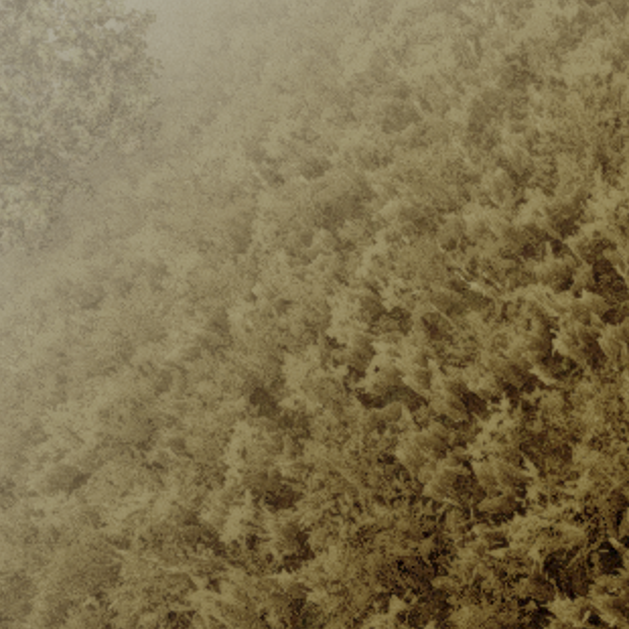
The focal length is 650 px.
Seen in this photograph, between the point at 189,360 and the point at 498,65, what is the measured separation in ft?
14.2

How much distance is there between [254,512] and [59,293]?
6257 mm

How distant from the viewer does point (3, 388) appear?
8.18 m

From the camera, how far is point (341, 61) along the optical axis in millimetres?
7865

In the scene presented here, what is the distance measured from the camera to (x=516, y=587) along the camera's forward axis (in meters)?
3.48

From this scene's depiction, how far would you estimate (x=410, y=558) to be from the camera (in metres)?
4.14

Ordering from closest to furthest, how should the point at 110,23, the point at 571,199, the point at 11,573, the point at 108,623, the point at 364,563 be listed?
1. the point at 364,563
2. the point at 571,199
3. the point at 108,623
4. the point at 11,573
5. the point at 110,23

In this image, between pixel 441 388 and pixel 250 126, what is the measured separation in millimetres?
5147

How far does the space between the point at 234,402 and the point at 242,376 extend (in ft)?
1.70

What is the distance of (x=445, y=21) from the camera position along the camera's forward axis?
6768 millimetres

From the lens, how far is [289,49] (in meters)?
9.49

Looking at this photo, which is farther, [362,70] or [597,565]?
[362,70]

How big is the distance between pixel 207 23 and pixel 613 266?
10143 mm

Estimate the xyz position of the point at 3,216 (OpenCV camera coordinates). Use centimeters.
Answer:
(-420, -146, 992)

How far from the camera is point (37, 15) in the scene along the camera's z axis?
8833 millimetres

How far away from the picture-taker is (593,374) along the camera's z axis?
3.79 metres

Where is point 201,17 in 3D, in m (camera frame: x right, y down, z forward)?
(-2.03, -5.56, 12.05)

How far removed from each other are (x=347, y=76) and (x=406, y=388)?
13.1 ft

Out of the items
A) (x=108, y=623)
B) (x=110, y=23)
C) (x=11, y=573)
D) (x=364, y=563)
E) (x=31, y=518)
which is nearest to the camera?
(x=364, y=563)

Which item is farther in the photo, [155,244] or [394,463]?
[155,244]

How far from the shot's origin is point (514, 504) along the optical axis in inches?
161

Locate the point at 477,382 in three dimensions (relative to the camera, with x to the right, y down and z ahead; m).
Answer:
(1.17, 0.47, 4.53)

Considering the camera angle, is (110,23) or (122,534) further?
(110,23)
